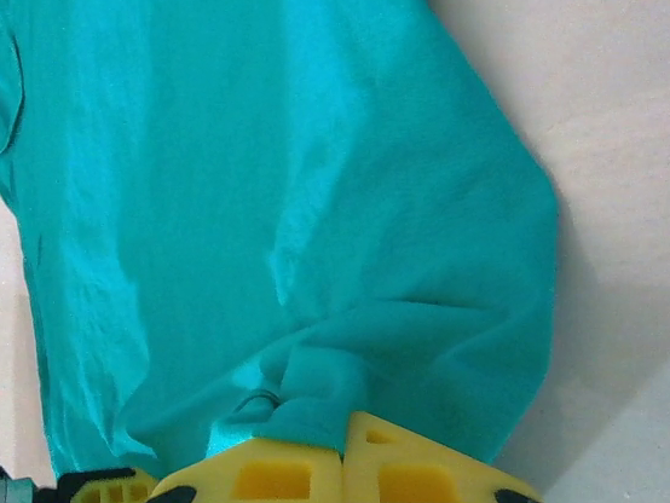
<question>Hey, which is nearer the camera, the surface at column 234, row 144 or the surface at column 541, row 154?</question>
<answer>the surface at column 541, row 154</answer>
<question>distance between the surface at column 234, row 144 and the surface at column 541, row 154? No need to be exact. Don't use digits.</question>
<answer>one hundred forty millimetres</answer>
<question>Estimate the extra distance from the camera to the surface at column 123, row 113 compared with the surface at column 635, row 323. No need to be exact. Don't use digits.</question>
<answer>one hundred fifty-three millimetres</answer>
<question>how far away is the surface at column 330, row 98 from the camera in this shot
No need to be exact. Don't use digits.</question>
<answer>one hundred eighty-five millimetres</answer>
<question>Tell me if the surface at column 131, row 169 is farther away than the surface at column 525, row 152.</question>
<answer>yes</answer>
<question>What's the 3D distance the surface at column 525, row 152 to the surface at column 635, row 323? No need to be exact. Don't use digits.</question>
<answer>fifty-nine millimetres</answer>
